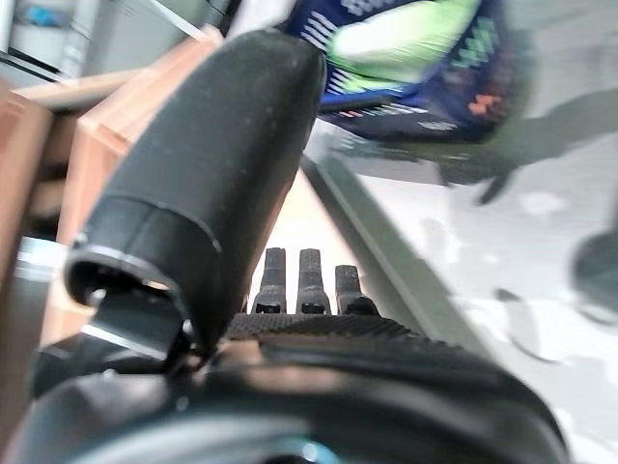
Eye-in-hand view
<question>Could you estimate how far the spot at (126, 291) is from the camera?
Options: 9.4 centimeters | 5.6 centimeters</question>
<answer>5.6 centimeters</answer>
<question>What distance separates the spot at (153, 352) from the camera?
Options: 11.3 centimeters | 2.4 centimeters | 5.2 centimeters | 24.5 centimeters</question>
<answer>5.2 centimeters</answer>
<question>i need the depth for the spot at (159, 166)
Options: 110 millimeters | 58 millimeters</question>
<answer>58 millimeters</answer>
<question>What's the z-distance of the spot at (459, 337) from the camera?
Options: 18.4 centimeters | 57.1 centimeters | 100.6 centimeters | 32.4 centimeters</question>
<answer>57.1 centimeters</answer>
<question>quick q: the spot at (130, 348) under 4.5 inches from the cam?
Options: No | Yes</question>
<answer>Yes</answer>
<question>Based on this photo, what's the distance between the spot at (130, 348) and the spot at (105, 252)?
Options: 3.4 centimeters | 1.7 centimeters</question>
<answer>1.7 centimeters</answer>
